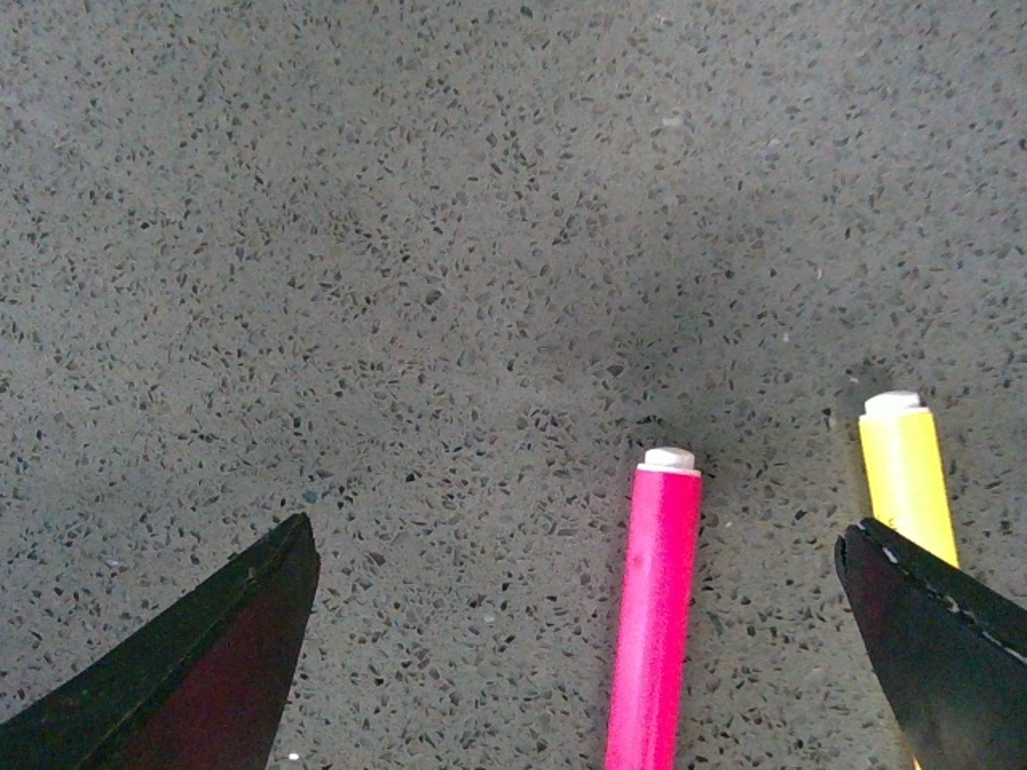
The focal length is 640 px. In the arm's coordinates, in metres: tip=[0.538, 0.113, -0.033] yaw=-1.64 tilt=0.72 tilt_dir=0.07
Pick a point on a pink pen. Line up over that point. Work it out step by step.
Pink pen: at (658, 626)
Spot straight below the gripper: (575, 528)
Gap right in the picture ~ 0.019 m
Gap up in the picture ~ -0.021 m
Picture right, in the arm's axes = (cos(yaw), sin(yaw)) = (cos(-1.64), sin(-1.64)) = (-0.069, -0.998)
Picture up, in the arm's axes = (-sin(yaw), cos(yaw)) = (0.998, -0.069)
Move = gap right * picture right + gap up * picture up = 0.019 * (-0.069, -0.998) + (-0.021) * (0.998, -0.069) = (-0.022, -0.018) m
Target = tip + move = (0.538, 0.113) + (-0.022, -0.018) = (0.516, 0.095) m
Distance to move = sqrt((-0.022)**2 + (-0.018)**2) = 0.028 m
Lined up to begin with (within 0.02 m)? 0.028 >= 0.02, so no
